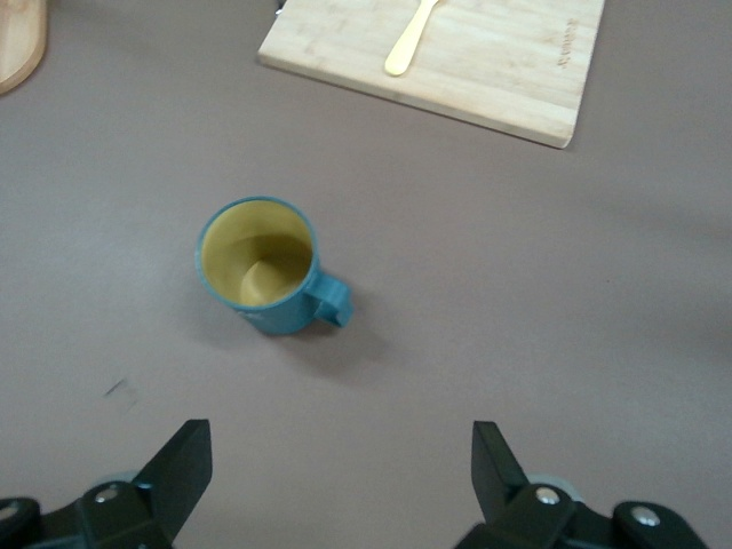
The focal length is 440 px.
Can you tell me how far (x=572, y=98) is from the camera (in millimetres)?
441

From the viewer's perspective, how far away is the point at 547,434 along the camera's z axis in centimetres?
35.5

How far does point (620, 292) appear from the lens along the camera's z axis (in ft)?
1.29

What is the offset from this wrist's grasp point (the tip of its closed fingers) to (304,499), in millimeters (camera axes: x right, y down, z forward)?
(-39, 107, 175)

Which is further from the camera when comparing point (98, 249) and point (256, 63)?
point (256, 63)

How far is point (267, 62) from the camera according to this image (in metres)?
0.47

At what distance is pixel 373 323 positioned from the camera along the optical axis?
1.263ft

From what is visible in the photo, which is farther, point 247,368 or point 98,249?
point 98,249

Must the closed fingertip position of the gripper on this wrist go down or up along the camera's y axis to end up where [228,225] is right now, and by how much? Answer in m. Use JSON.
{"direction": "up", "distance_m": 0.102}

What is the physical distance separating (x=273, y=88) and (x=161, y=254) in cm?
20.9

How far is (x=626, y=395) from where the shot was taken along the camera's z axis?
365 millimetres

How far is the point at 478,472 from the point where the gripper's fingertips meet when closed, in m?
0.05

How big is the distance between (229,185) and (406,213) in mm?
173

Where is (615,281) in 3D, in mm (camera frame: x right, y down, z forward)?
(222, 2, 398)

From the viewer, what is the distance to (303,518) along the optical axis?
1.098 feet

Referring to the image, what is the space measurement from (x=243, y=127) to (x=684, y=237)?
441mm

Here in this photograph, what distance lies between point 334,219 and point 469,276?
0.443 ft

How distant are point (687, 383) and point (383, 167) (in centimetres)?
32.7

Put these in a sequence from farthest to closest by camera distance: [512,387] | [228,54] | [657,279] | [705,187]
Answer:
[228,54] → [705,187] → [657,279] → [512,387]

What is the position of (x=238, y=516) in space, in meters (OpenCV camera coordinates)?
(-0.100, 0.181, 0.335)

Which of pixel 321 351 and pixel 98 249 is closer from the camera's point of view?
pixel 321 351

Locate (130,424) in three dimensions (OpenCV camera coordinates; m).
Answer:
(-0.193, 0.118, 0.357)

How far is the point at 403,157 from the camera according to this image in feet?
1.44

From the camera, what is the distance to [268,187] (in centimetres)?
42.8

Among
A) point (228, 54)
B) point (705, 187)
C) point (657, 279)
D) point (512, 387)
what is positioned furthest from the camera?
point (228, 54)

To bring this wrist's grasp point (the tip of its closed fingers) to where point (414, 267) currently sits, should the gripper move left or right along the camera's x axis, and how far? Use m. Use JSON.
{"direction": "right", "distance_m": 0.051}

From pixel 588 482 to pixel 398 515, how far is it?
150mm
